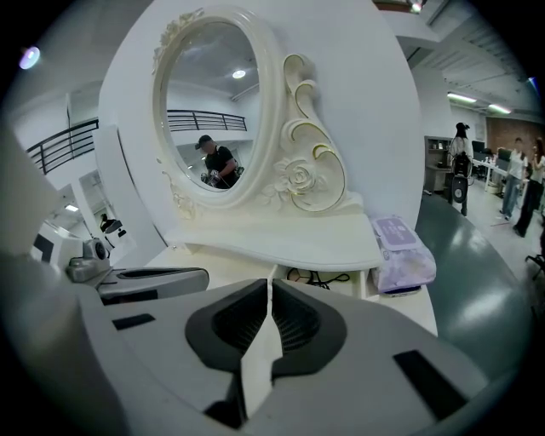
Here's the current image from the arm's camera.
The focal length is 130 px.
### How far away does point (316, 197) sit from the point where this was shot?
257 millimetres

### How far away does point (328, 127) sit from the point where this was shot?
201 millimetres

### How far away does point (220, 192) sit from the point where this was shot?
372 millimetres

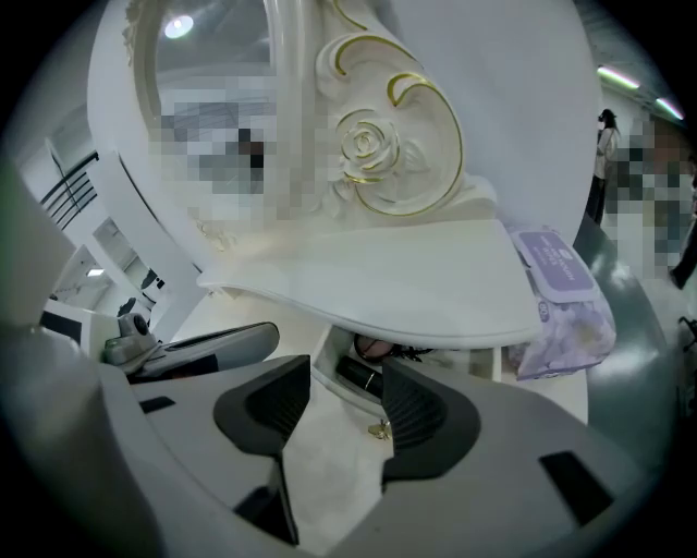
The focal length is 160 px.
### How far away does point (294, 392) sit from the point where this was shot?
76 millimetres

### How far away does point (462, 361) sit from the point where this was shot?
126 millimetres

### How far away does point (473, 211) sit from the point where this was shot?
137 millimetres

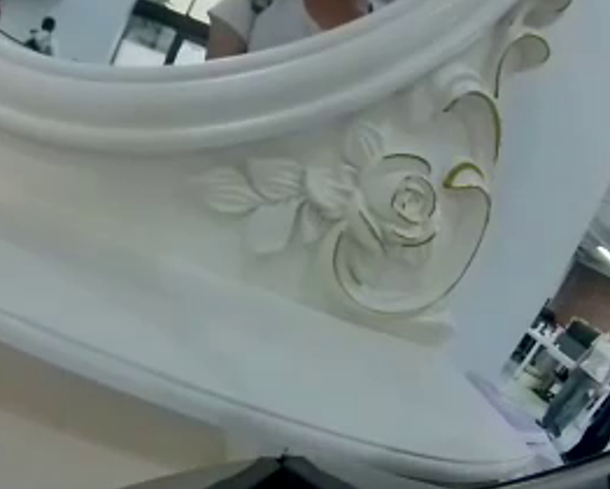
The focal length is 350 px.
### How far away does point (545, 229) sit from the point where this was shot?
328 millimetres

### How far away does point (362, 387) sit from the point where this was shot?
181 millimetres

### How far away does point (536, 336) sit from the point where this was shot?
3789 millimetres

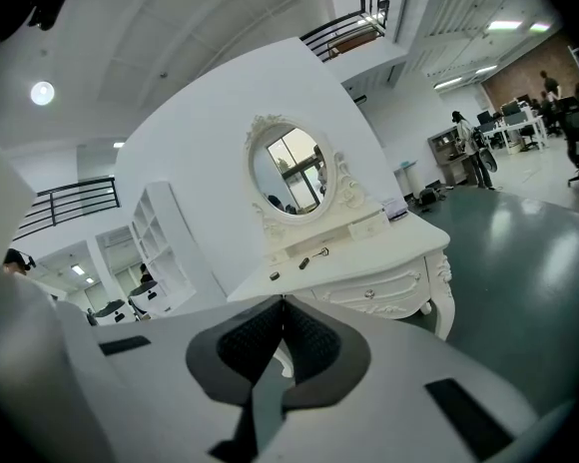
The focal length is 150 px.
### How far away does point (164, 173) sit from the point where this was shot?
1264 millimetres

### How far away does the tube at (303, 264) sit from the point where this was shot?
677 millimetres

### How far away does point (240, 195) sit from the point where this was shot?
1027 millimetres

